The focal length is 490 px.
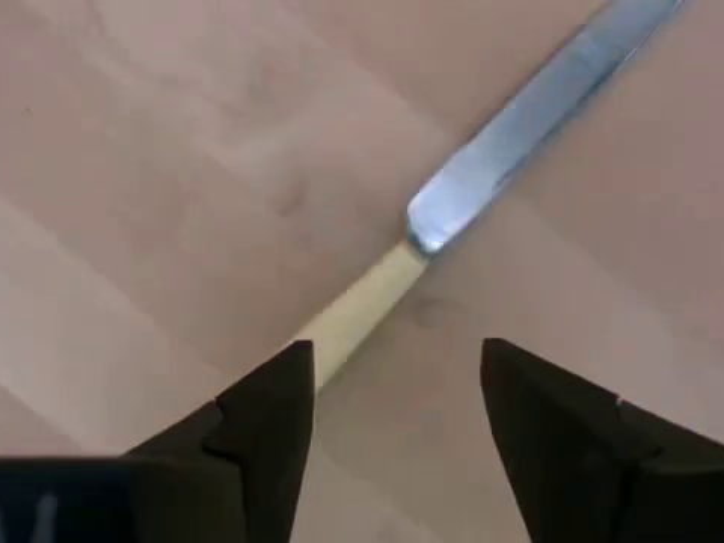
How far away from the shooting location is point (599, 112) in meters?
0.139

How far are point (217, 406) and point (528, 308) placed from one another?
101mm

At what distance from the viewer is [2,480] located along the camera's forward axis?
0.033 metres

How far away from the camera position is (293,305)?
0.143 meters

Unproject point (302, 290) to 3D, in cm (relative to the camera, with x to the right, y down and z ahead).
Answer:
(-1.8, 0.6, 14.3)

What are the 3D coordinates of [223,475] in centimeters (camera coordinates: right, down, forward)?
(-1.5, 2.2, 5.2)

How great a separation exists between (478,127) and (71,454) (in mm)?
158

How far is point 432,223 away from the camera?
139 millimetres

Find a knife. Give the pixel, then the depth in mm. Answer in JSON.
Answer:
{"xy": [498, 151], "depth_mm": 138}

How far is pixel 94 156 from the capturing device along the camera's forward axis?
141 millimetres

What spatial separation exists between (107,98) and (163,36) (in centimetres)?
2.4

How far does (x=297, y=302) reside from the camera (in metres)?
0.143

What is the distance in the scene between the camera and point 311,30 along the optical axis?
0.138m

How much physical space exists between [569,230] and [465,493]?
0.085 m

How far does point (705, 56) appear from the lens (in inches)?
5.40
